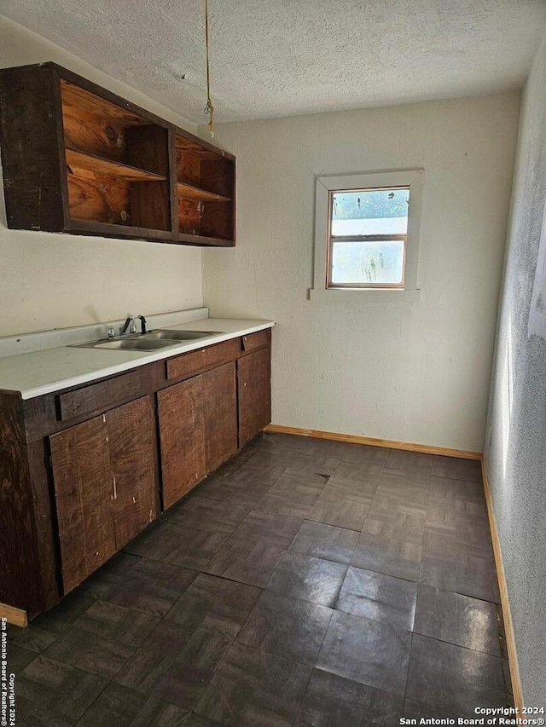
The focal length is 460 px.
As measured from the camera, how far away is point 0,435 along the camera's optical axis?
5.10 ft

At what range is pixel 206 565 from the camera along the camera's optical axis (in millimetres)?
2057

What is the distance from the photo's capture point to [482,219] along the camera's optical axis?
9.69 ft

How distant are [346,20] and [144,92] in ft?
4.86

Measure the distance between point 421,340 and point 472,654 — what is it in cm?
205

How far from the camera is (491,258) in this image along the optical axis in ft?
9.75

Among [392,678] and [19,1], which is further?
[19,1]

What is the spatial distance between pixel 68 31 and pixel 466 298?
268 centimetres

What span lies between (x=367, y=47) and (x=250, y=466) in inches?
97.6

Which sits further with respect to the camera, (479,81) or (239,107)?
(239,107)

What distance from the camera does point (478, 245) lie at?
2988 millimetres

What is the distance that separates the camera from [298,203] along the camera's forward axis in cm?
339

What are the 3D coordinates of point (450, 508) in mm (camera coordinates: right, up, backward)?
(1004, -819, -2572)

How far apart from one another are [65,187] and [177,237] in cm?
86

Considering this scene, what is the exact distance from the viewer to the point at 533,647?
4.13ft

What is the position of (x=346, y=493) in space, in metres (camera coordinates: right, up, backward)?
(0.44, -0.78, -2.73)

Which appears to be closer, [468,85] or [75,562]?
[75,562]

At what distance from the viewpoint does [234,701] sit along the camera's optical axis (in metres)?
1.41

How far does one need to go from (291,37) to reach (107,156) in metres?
1.13

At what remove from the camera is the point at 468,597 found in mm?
1861

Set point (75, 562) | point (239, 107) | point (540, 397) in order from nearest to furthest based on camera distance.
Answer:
point (540, 397)
point (75, 562)
point (239, 107)

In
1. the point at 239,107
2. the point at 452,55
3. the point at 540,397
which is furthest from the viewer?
the point at 239,107

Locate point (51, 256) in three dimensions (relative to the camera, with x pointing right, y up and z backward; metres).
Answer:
(-1.13, 0.55, -2.32)
